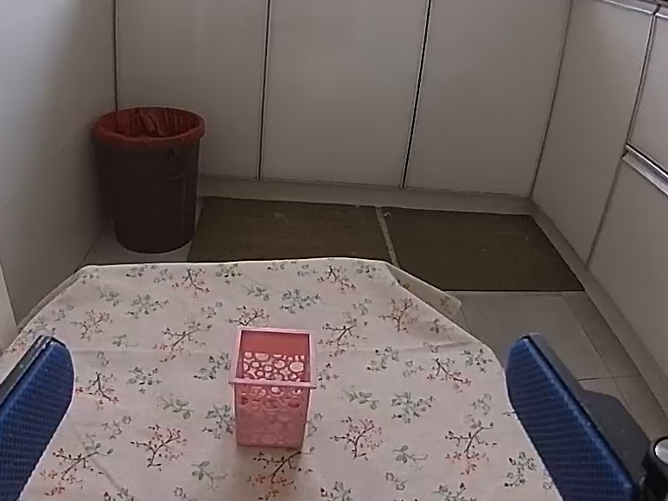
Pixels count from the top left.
**Question:** Picture-wise, does getting the pink perforated holder @ (271, 375) to the dark bin @ (146, 149) require moving it down or up?
**Answer:** up

**Question:** Tell me which way the dark bin @ (146, 149) should move sideways to be centred in the frame.
**Answer:** right

**Question:** Is the pink perforated holder @ (271, 375) to the right of the dark bin @ (146, 149) or to the left of it, in the image?
**Answer:** right

**Question:** Does the width of the pink perforated holder @ (271, 375) exceed 10 cm? (yes/no)
**Answer:** no

**Question:** Does moving the pink perforated holder @ (271, 375) to where the dark bin @ (146, 149) is mean moving it farther from the camera or closer to the camera?
**Answer:** farther

